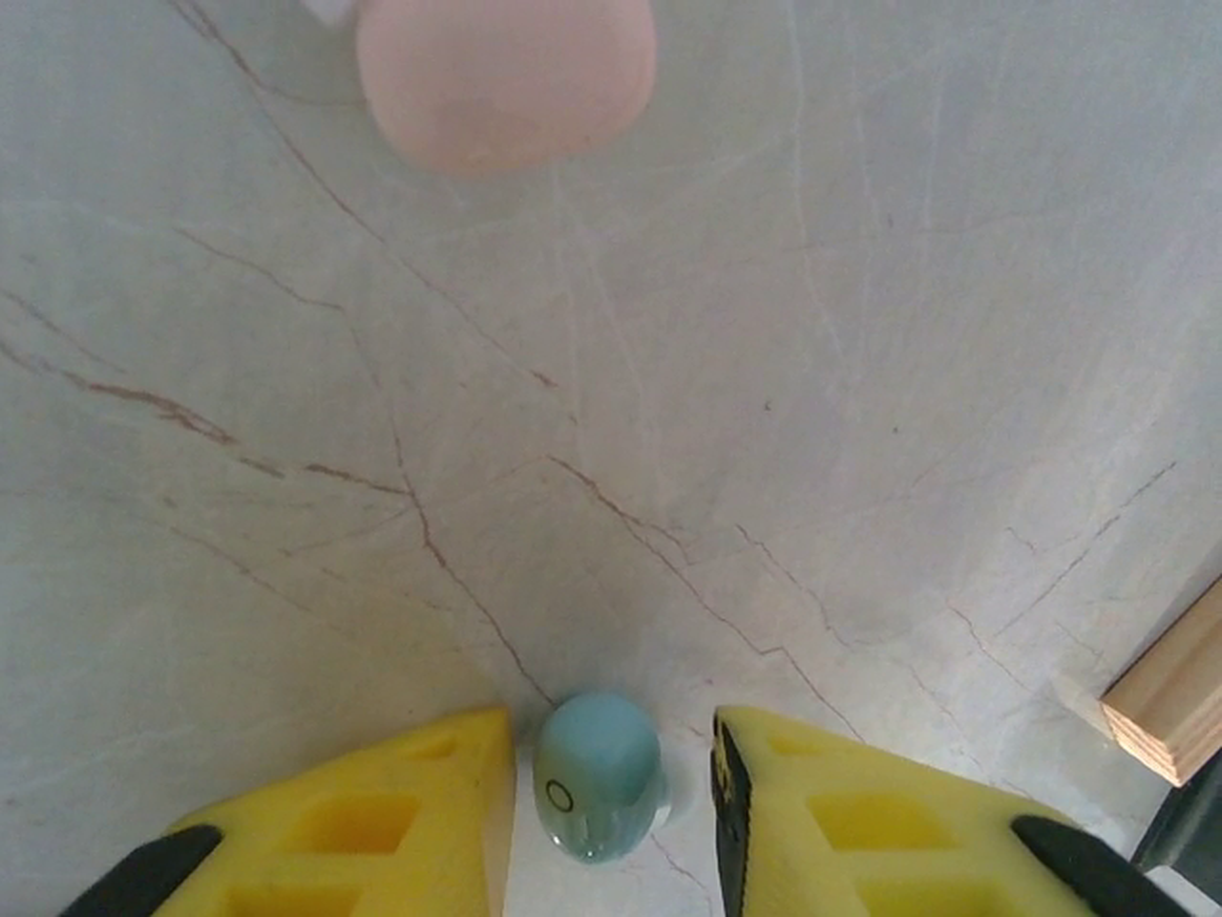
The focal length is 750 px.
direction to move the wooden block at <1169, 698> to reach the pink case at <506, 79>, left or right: left
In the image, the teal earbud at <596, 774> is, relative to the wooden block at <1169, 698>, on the left.
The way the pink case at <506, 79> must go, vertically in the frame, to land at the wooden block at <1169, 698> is down.
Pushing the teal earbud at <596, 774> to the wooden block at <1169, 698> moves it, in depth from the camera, farther
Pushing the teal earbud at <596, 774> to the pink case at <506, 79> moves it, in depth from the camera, closer
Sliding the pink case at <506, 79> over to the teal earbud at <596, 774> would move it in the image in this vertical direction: down.
